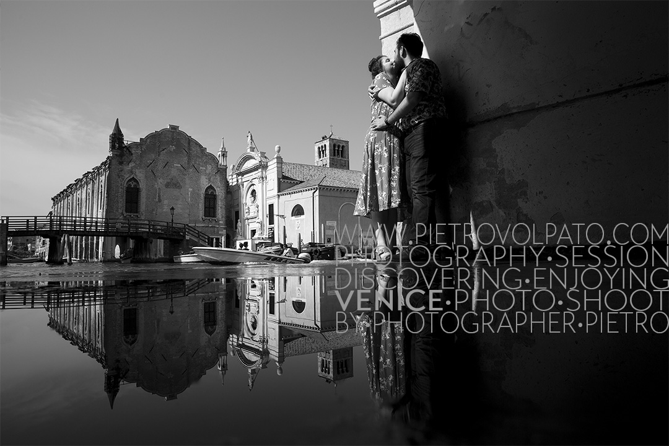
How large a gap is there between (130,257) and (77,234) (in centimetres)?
421

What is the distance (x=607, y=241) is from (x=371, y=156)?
1.73 meters

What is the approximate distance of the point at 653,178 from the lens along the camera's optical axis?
232 centimetres

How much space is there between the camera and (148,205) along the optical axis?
1098 inches

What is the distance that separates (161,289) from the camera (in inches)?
77.1

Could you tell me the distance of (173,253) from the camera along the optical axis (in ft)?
82.1

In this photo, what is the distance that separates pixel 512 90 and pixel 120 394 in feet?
9.46

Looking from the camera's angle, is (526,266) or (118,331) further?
(526,266)

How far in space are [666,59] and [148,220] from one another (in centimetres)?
2456

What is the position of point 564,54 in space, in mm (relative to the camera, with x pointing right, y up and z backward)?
(1345, 989, -2643)

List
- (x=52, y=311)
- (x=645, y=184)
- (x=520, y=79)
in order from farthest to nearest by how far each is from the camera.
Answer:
(x=520, y=79) → (x=645, y=184) → (x=52, y=311)

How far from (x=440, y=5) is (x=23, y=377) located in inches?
135

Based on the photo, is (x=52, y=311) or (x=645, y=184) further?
(x=645, y=184)

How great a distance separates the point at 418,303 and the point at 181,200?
29.8 m

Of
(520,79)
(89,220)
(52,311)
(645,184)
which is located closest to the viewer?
(52,311)

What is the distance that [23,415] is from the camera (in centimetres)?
47

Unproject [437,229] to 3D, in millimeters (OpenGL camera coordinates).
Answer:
(711, -45, -3125)

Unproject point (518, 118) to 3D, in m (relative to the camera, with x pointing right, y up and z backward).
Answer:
(1.15, 0.65, -2.82)

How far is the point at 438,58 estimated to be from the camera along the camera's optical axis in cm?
328

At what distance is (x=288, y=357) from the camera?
791mm

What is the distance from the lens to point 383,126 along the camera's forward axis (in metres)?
3.13

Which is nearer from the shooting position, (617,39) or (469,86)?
(617,39)

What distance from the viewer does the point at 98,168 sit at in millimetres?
28484
